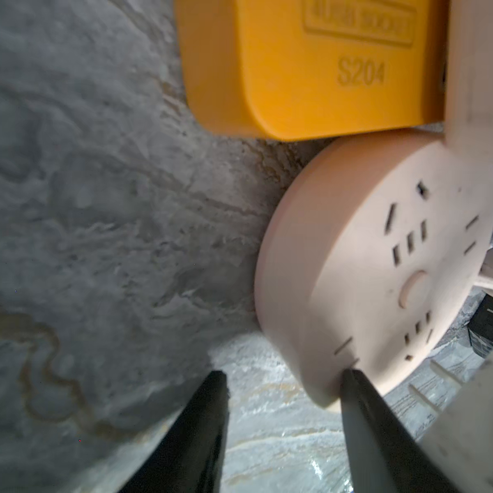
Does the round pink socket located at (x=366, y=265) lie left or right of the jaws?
right
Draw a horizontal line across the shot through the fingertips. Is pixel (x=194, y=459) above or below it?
below
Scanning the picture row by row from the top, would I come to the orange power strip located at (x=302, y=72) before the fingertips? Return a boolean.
true
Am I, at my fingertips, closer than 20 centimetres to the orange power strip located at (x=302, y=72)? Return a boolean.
true
